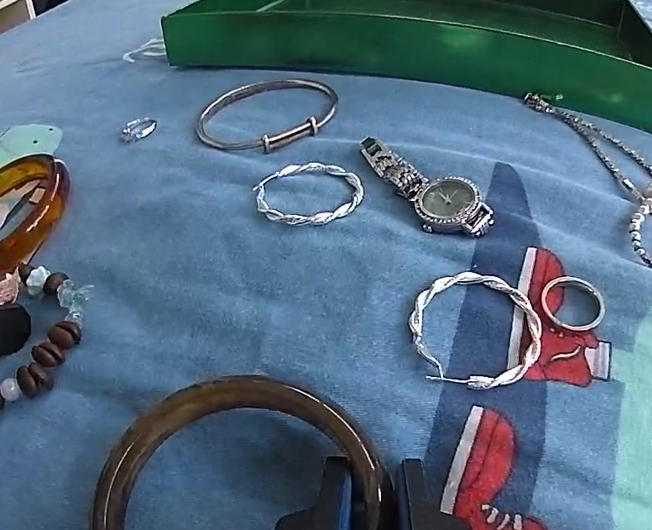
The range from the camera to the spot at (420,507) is 9 centimeters.
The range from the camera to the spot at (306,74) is 28 centimeters.
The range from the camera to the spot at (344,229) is 18 centimeters.
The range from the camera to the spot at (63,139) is 27 centimeters.
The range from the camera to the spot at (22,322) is 16 centimeters.
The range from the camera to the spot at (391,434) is 12 centimeters.
